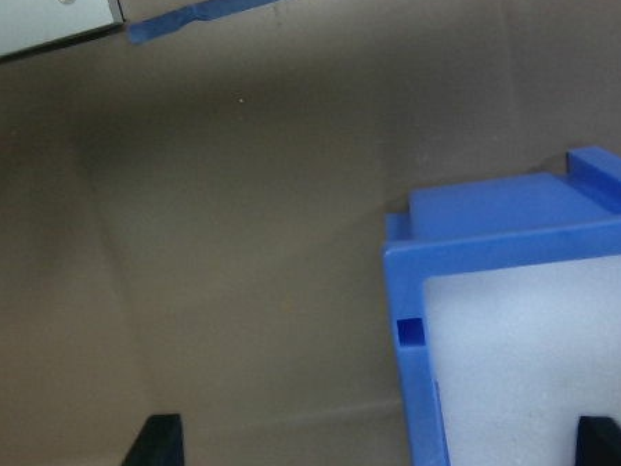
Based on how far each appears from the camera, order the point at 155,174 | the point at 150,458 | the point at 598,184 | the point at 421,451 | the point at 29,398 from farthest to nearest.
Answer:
the point at 29,398 > the point at 155,174 > the point at 598,184 > the point at 421,451 > the point at 150,458

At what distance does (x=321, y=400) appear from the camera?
0.376 meters

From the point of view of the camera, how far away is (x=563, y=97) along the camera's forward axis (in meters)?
0.319

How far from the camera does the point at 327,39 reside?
1.066ft

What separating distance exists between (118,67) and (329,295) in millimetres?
168

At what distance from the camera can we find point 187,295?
36.9cm

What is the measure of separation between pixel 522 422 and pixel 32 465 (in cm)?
30.2

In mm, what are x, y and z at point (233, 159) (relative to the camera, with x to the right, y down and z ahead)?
(-42, -40, 346)

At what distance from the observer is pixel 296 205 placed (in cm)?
34.9

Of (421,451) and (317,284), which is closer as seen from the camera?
(421,451)

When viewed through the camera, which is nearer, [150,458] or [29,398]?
[150,458]

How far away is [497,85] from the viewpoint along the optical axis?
32.1 centimetres

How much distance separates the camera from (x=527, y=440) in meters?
0.344

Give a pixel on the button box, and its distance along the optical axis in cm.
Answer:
[419, 350], 21.4 cm

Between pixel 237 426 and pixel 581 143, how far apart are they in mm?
252

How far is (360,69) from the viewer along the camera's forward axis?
32.7 centimetres

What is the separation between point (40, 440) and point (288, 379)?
16.6 cm

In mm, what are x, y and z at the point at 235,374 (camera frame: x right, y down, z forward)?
(-44, 83, 378)
